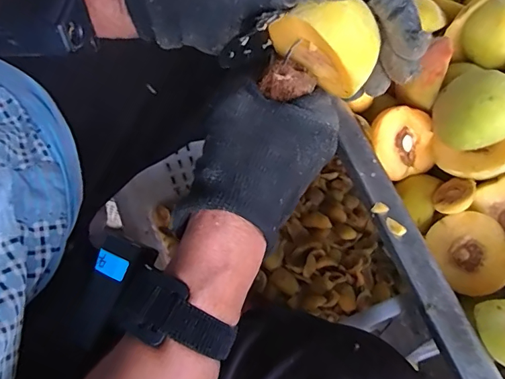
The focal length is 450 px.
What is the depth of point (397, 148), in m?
0.352
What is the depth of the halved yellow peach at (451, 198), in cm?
33.6
